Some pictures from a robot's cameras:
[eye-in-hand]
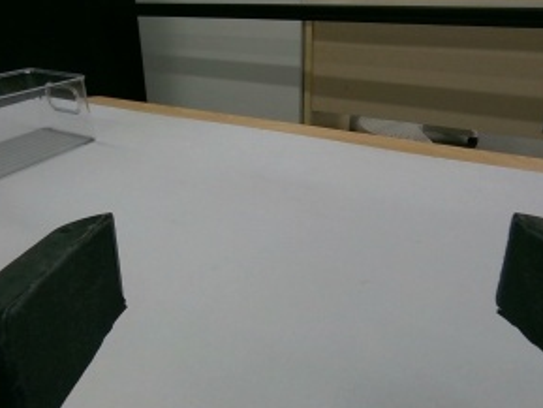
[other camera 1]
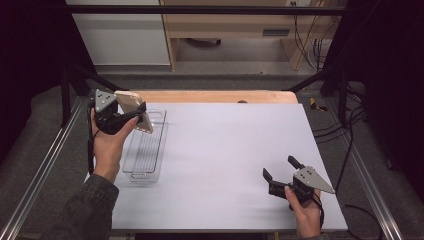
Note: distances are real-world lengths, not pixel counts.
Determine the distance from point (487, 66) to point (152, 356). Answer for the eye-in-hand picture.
139.2 centimeters

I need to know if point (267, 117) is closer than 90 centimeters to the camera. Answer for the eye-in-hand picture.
No

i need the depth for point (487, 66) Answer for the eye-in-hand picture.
127.1 centimeters

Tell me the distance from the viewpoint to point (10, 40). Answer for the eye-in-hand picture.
108.5 centimeters

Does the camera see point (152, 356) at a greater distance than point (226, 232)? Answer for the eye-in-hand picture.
No

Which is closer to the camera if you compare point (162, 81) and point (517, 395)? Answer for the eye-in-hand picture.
Point (517, 395)

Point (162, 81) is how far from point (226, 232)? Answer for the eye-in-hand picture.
168.0 centimeters

